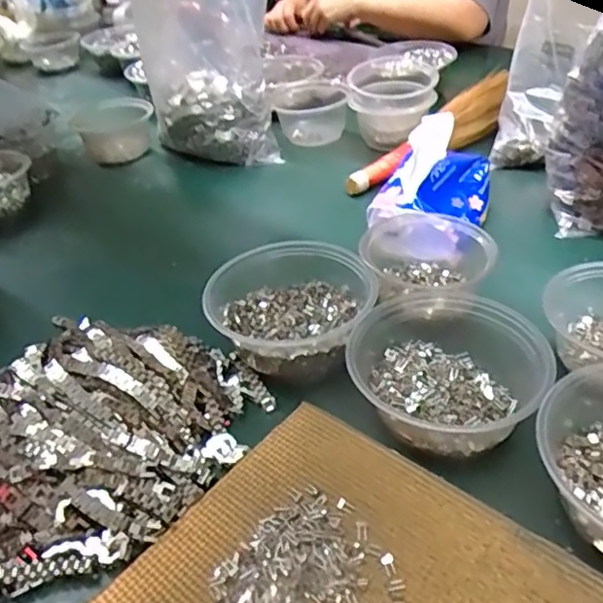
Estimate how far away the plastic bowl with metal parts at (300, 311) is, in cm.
50.6
